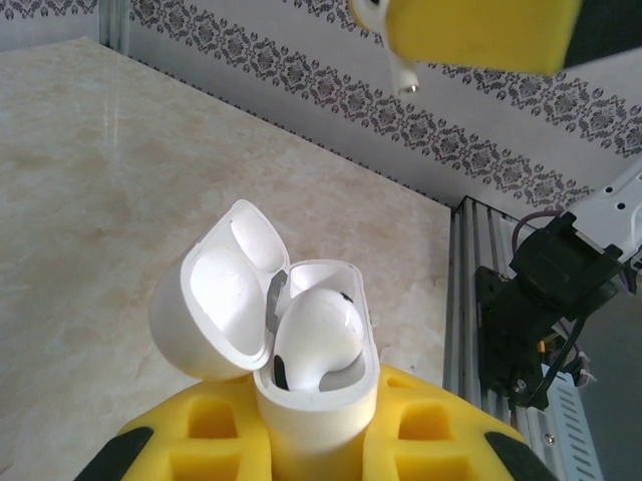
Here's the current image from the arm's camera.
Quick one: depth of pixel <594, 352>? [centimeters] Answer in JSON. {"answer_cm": 49.5}
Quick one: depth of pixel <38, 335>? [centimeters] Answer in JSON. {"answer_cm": 28.6}
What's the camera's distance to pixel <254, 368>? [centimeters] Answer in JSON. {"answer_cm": 6.2}
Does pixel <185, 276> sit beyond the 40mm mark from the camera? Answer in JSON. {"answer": true}
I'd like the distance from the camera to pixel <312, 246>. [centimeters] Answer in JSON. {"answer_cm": 46.8}
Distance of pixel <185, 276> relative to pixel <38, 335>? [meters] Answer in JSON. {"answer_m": 0.296}
